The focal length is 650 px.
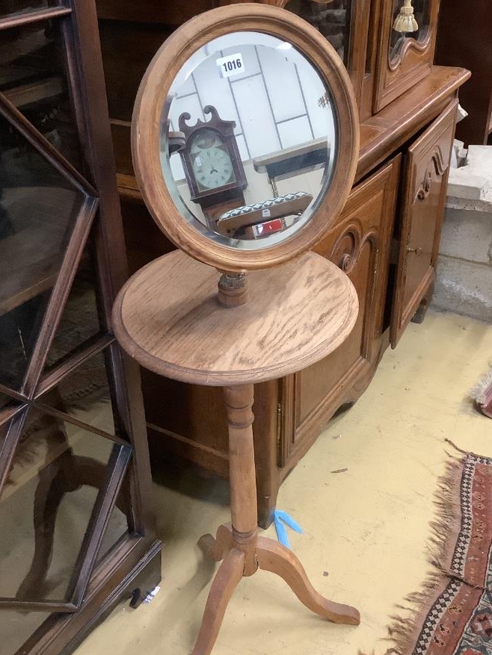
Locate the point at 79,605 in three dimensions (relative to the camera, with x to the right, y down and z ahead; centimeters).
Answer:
(-28, 47, 110)

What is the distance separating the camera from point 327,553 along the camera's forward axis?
4.48 ft

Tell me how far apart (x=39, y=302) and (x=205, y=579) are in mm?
717

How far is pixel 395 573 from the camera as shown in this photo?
4.33 ft

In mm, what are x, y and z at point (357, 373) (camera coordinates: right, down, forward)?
(276, 113, 1616)

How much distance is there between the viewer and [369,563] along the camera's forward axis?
1340 mm

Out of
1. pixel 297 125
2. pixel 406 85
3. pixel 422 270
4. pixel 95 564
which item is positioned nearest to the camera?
pixel 297 125

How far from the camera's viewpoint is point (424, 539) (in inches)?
54.8

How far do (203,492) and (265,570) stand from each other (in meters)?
0.37

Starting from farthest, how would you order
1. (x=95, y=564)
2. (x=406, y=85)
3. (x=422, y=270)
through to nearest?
(x=422, y=270) > (x=406, y=85) > (x=95, y=564)

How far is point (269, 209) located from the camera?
80cm

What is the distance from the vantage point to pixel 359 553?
4.47ft

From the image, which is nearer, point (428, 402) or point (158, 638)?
point (158, 638)

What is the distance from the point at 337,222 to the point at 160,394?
20.2 inches

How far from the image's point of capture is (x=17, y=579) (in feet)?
3.32

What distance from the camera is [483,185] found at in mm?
1934

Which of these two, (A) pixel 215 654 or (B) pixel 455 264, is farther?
(B) pixel 455 264

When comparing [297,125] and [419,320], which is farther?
[419,320]

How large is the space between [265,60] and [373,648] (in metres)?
1.01

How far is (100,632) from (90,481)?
33 centimetres

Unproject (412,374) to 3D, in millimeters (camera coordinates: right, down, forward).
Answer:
(484, 137, 1903)

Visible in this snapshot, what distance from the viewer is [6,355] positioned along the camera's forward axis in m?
0.87

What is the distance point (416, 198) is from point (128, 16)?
0.85 m
